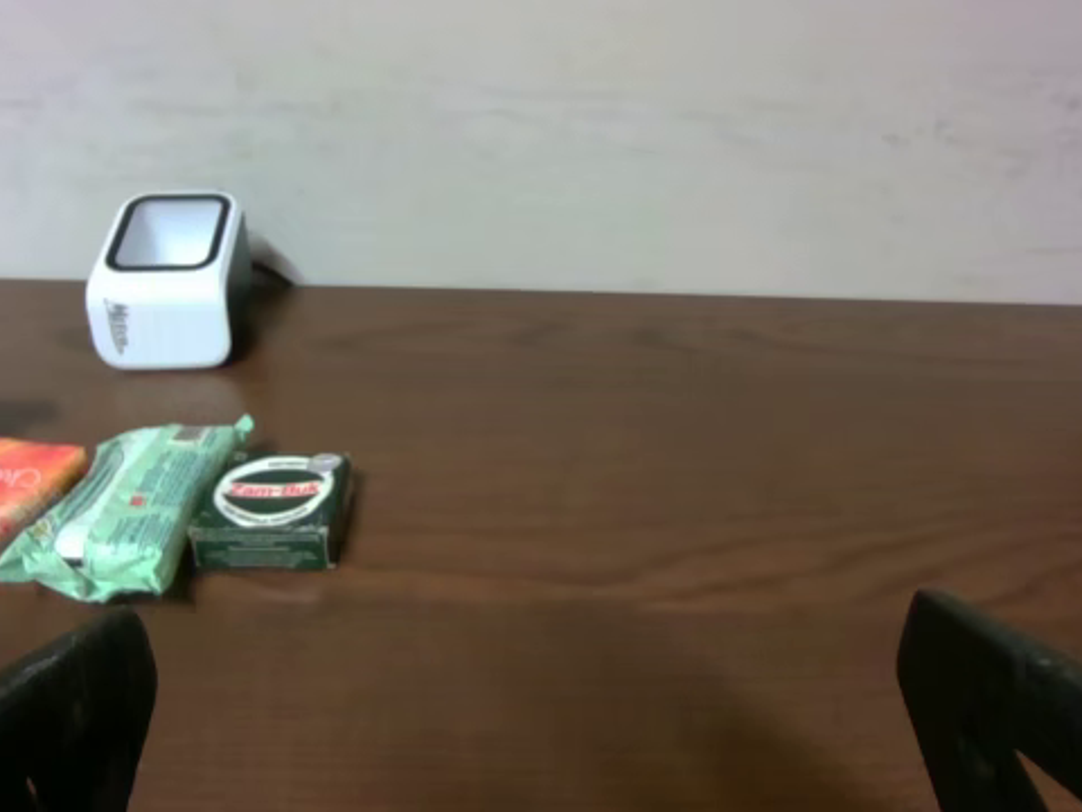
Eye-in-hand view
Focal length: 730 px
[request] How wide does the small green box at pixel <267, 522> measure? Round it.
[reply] 7 centimeters.
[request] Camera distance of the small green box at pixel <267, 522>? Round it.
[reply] 32 centimeters.
